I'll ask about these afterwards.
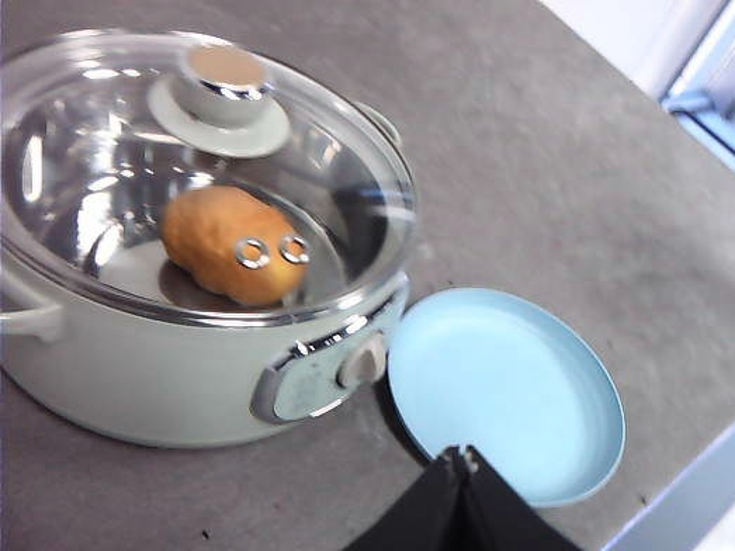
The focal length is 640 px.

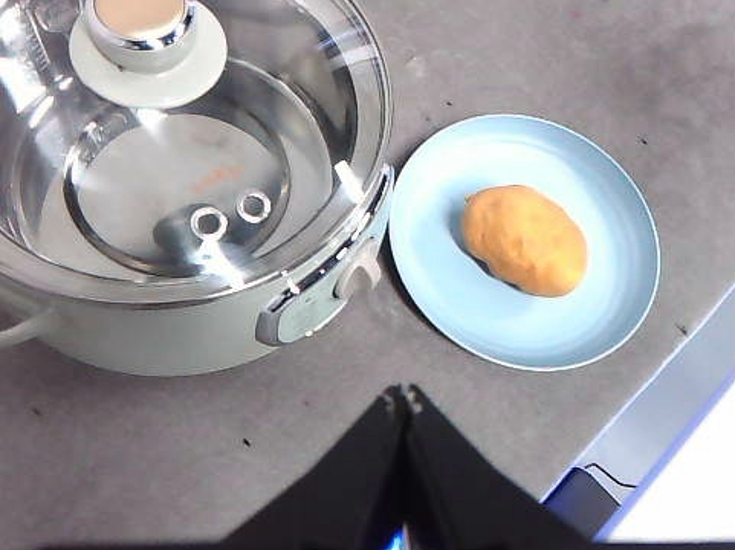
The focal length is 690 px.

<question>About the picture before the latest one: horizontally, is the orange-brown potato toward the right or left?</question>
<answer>Left.</answer>
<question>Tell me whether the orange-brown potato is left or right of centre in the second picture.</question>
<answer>Right.</answer>
